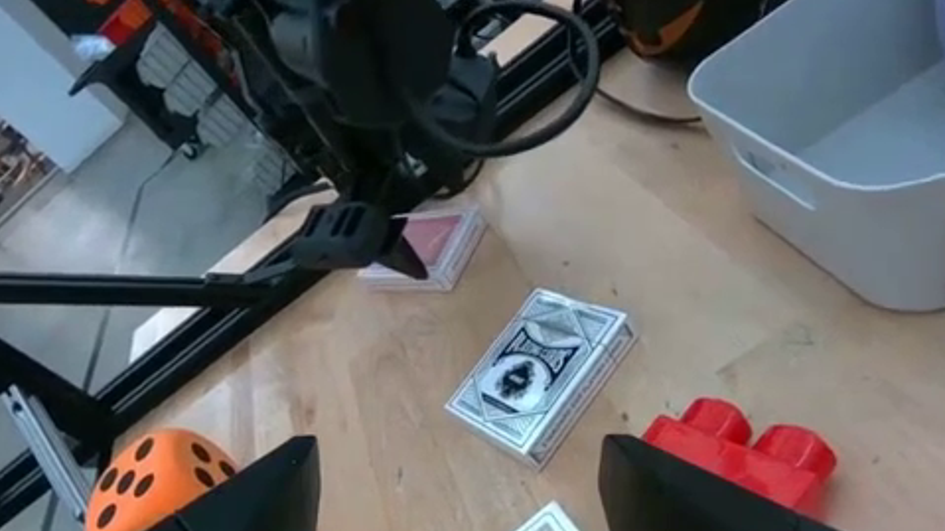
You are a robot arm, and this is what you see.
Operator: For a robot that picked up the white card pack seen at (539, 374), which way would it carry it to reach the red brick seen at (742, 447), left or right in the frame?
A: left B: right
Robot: B
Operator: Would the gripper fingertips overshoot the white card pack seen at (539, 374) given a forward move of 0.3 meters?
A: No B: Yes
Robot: B
